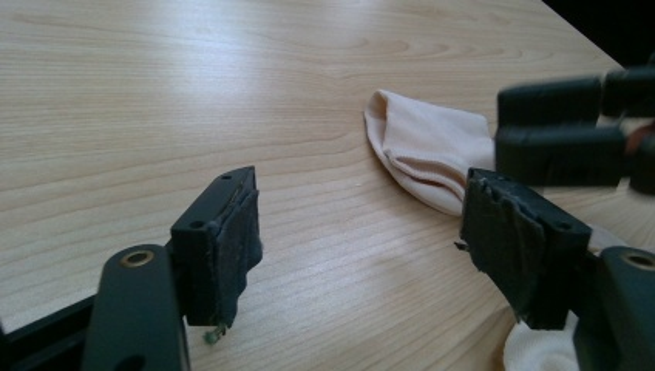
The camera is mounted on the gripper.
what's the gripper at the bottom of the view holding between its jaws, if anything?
nothing

Is it the spot at column 428, row 155 or the point at column 436, row 302 that's closer to the camera?
point at column 436, row 302

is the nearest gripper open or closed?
it's open, with a wide gap between its jaws.

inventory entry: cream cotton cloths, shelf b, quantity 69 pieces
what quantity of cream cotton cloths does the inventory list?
the inventory lists 69 pieces.

If I'm looking through this camera, how far away is the point at column 30, row 79 (cm)? Roughly is fine. Digits only.
15

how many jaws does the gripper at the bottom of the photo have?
two

What's the camera-distance offset of the point at column 59, row 96 beyond the point at column 609, row 340 (cm)? Roughly is fine. Digits only.
8

